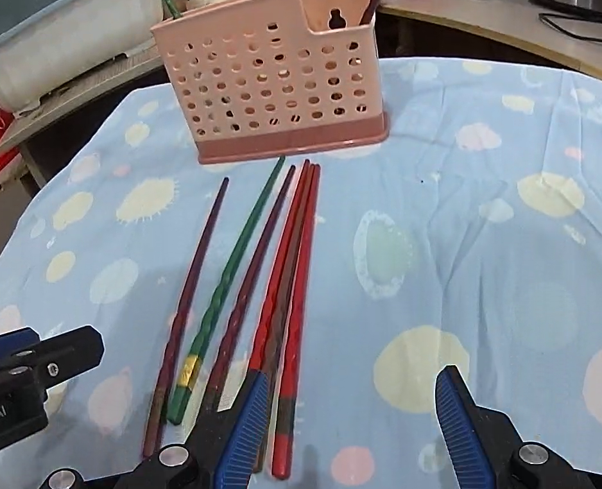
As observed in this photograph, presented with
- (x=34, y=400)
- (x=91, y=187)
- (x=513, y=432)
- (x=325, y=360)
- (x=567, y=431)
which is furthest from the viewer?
(x=91, y=187)

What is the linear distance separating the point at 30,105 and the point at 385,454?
32.99 inches

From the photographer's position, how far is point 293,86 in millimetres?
310

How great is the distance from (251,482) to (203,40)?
1.015 feet

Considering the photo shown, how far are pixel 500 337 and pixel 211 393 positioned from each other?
5.90 inches

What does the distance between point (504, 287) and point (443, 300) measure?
0.118ft

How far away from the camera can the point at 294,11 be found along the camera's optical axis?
10.37 inches

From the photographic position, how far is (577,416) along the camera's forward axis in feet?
0.448

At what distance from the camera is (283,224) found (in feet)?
0.920

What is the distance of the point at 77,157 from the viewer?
19.14 inches

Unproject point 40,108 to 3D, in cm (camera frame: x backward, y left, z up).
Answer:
(-60.7, 50.1, 26.5)

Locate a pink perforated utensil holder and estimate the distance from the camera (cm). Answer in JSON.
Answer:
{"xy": [279, 83], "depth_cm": 31.0}

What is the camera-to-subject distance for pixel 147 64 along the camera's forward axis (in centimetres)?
59.1

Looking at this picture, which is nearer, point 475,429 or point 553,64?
point 475,429

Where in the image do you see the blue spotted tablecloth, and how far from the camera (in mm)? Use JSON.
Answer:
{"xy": [541, 246], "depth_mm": 209}

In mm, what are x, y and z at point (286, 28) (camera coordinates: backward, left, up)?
(-274, 16, 166)

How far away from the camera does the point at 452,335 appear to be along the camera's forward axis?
186 millimetres

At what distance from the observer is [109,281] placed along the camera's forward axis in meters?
0.281

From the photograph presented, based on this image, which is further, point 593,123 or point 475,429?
point 593,123
